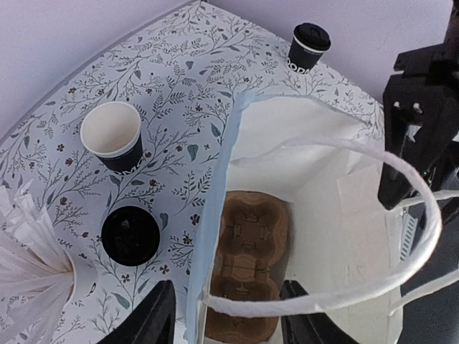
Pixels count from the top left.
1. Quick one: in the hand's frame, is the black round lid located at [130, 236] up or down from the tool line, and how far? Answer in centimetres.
The up/down move of the end effector in its own frame that lines it up with the black round lid located at [130, 236] is 15.5 centimetres down.
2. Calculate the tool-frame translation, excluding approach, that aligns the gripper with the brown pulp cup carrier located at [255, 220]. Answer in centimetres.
Go 3.7 centimetres to the right and 11.7 centimetres down.
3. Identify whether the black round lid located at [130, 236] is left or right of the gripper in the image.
Going by the photo, left.
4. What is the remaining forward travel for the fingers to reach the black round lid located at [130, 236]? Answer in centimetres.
Approx. 20.4 centimetres.
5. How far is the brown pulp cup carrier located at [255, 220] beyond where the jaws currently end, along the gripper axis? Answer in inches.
8.0 inches.
